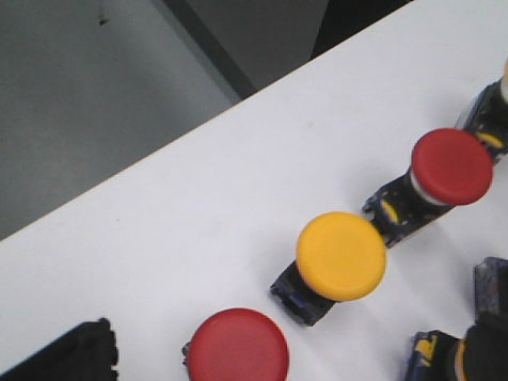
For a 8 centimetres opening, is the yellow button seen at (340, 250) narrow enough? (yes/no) Yes.
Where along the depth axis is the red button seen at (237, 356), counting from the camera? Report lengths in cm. 19.5 centimetres.
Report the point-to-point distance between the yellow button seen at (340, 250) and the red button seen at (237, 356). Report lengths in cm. The distance is about 5.9 centimetres.
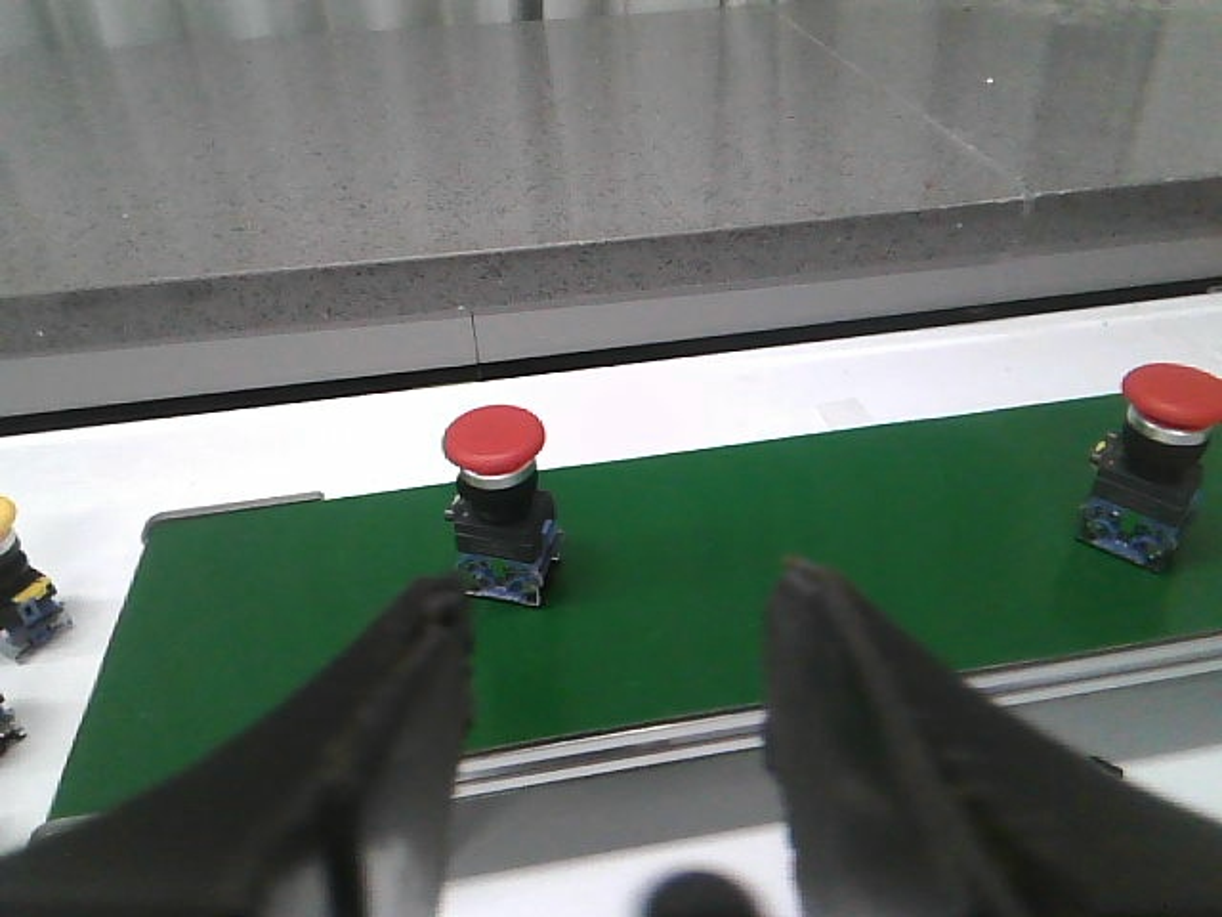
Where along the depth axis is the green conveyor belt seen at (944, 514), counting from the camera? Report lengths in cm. 40.7 centimetres.
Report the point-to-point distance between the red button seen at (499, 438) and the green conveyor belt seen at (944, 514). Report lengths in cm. The distance is about 20.0 centimetres.
